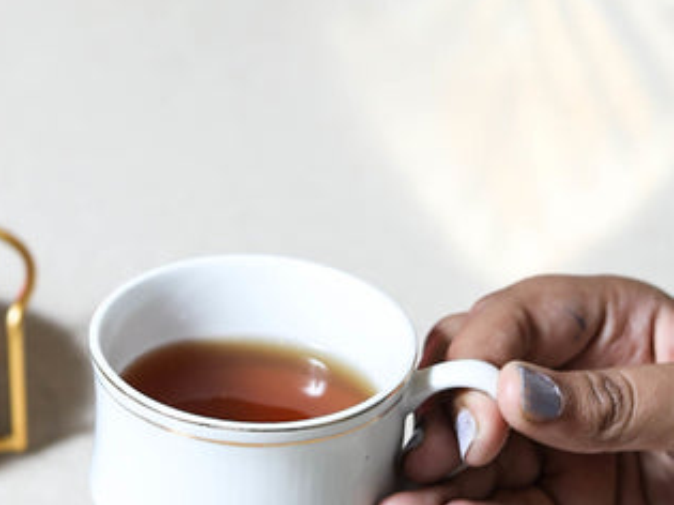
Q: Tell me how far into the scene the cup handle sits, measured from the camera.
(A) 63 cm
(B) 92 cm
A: A
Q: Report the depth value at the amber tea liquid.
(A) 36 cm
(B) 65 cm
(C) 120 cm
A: B
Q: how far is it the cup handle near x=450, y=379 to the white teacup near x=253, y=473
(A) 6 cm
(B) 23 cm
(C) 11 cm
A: A
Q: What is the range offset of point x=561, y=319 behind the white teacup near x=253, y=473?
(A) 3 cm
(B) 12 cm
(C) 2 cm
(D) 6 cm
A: B
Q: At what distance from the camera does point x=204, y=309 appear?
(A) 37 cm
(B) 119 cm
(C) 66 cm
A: C
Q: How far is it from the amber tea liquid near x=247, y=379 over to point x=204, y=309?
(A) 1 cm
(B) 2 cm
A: B
